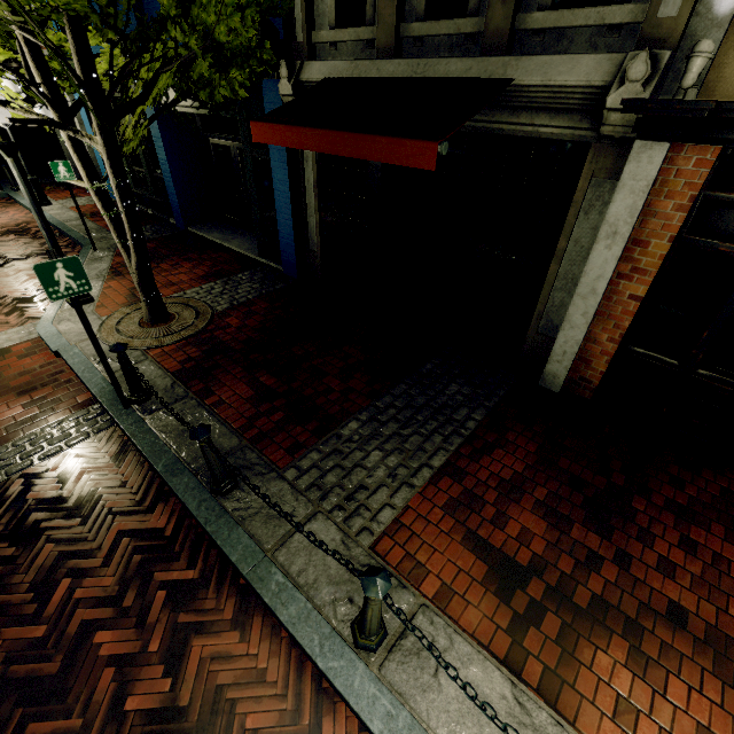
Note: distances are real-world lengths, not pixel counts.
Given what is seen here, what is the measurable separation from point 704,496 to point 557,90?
182 inches

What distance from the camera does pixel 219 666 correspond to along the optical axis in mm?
2768

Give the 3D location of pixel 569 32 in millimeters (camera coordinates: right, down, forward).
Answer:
(2153, -3557, 3904)

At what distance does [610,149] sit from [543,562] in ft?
14.1

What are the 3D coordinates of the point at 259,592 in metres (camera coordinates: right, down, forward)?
(-0.89, 1.87, 3.04)

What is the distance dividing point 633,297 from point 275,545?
15.6 feet

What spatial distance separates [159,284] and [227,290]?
1.51 metres

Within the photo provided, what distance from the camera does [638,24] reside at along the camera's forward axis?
3.56 metres

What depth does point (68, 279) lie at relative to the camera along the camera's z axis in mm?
3684

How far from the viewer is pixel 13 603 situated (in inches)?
121

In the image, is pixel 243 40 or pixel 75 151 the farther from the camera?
pixel 75 151

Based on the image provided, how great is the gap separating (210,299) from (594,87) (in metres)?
6.61

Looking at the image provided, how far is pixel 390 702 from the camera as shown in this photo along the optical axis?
2518 millimetres

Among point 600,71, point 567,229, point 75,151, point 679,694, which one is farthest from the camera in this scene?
point 75,151

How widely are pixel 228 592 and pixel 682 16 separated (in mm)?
6430

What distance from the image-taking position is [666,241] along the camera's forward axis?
3.89m

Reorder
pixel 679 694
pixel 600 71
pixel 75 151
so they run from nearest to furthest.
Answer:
pixel 679 694 → pixel 600 71 → pixel 75 151

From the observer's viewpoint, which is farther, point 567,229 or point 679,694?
point 567,229

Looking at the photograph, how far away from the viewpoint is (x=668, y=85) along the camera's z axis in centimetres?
353

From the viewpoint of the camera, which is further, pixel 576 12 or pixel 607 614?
pixel 576 12

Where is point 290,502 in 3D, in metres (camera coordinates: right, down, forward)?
(-0.77, 1.38, 3.73)

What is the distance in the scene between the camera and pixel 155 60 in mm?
4477

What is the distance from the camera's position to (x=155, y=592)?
10.4 ft
